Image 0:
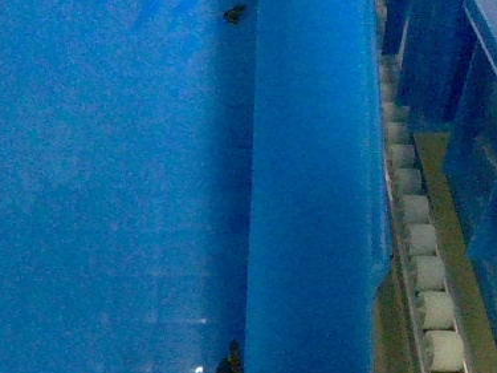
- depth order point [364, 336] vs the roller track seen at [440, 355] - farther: The roller track seen at [440, 355].
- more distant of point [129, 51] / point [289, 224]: Point [129, 51].
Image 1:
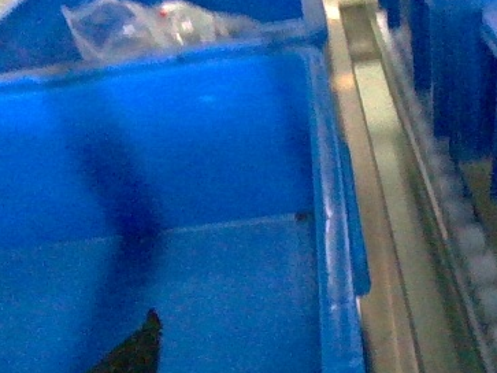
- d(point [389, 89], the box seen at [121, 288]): 42.3 centimeters.
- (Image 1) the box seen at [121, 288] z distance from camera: 47.1 centimeters.
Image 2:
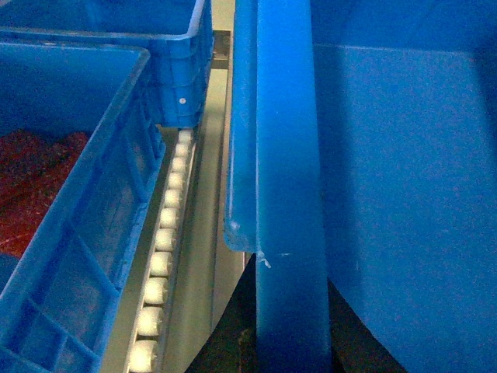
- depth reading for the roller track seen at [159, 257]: 40.7 centimeters.
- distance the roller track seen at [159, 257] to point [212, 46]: 52.6 centimeters.
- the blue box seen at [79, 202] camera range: 26.2 centimeters.
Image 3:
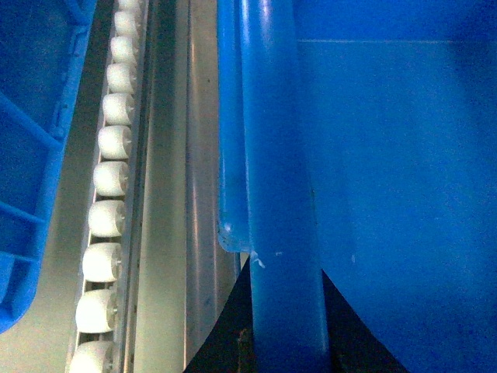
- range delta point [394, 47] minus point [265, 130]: 21.5 centimeters.
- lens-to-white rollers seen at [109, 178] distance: 26.7 centimeters.
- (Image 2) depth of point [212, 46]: 71.8 centimeters.
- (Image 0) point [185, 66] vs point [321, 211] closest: Point [321, 211].
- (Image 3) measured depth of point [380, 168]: 25.1 centimeters.
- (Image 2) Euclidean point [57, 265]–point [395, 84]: 32.0 centimeters.
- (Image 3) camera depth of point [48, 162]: 26.1 centimeters.
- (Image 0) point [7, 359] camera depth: 21.1 centimeters.
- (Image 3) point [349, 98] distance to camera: 26.8 centimeters.
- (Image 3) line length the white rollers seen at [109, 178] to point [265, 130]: 23.2 centimeters.
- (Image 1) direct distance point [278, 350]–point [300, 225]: 12.5 centimeters.
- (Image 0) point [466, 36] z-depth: 46.2 centimeters.
